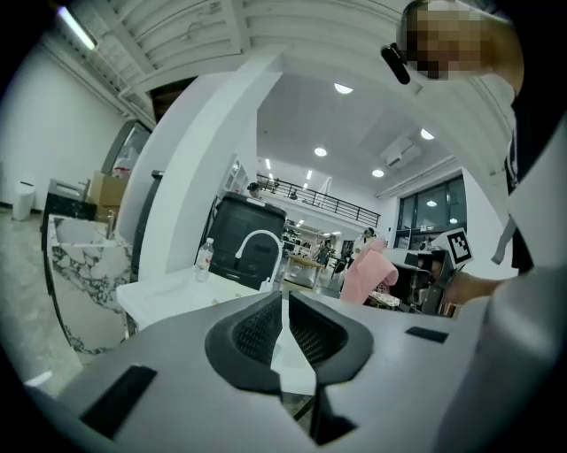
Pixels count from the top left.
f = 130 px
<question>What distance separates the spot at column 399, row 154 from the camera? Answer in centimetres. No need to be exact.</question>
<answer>334</answer>
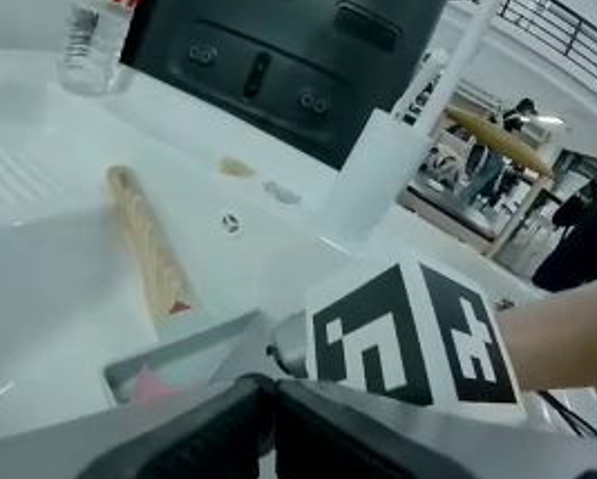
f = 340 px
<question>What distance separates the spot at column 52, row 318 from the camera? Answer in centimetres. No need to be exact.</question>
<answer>23</answer>
